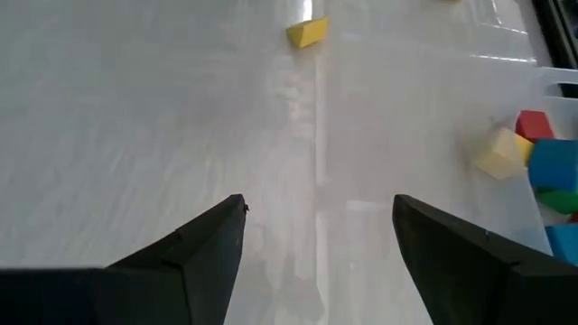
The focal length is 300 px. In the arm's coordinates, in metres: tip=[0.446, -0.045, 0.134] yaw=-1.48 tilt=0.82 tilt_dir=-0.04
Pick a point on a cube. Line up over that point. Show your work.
Cube: at (533, 123)
Spot straight below the gripper: (278, 260)
Gap right in the picture ≈ 0.226 m
Gap up in the picture ≈ 0.117 m
Picture right, in the arm's axes = (cos(yaw), sin(yaw)) = (cos(-1.48), sin(-1.48)) = (0.091, -0.996)
Picture up, in the arm's axes = (-sin(yaw), cos(yaw)) = (0.996, 0.091)
Move = gap right * picture right + gap up * picture up = 0.226 * (0.091, -0.996) + 0.117 * (0.996, 0.091) = (0.137, -0.214) m
Target = tip + move = (0.446, -0.045) + (0.137, -0.214) = (0.583, -0.259) m
Length of the move = sqrt(0.137^2 + (-0.214)^2) = 0.254 m
Already lined up (within 0.02 m)? 0.254 >= 0.02, so no
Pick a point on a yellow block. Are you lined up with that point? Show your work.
Yellow block: at (305, 32)
Spot straight below the gripper: (278, 260)
Gap right in the picture ≈ 0.020 m
Gap up in the picture ≈ 0.212 m
Picture right, in the arm's axes = (cos(yaw), sin(yaw)) = (cos(-1.48), sin(-1.48)) = (0.091, -0.996)
Picture up, in the arm's axes = (-sin(yaw), cos(yaw)) = (0.996, 0.091)
Move = gap right * picture right + gap up * picture up = 0.020 * (0.091, -0.996) + 0.212 * (0.996, 0.091) = (0.213, -0.001) m
Target = tip + move = (0.446, -0.045) + (0.213, -0.001) = (0.659, -0.046) m
Length of the move = sqrt(0.213^2 + (-0.001)^2) = 0.213 m
Lined up (within 0.02 m)? 0.213 >= 0.02, so no
